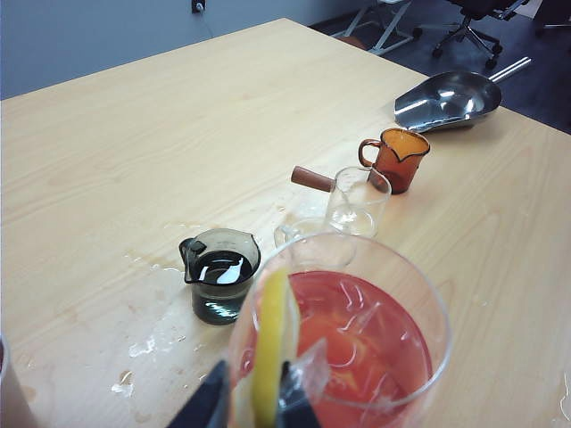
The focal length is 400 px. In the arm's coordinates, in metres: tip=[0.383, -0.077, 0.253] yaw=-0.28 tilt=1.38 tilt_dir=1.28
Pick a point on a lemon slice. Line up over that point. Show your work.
Lemon slice: at (278, 320)
Spot straight below the gripper: (253, 377)
Offset right in the image ≈ 0.005 m
Offset up in the image ≈ 0.008 m
Image right, in the arm's axes = (cos(yaw), sin(yaw)) = (cos(-0.28), sin(-0.28)) = (0.961, -0.276)
Image up, in the arm's axes = (-sin(yaw), cos(yaw)) = (0.276, 0.961)
Move = offset right × image right + offset up × image up = 0.005 × (0.961, -0.276) + 0.008 × (0.276, 0.961) = (0.007, 0.006) m
Target = tip + move = (0.383, -0.077) + (0.007, 0.006) = (0.390, -0.071) m
Distance to move = √(0.007² + 0.006²) = 0.009 m
Lined up before the move (within 0.02 m)? 0.009 < 0.02, so yes
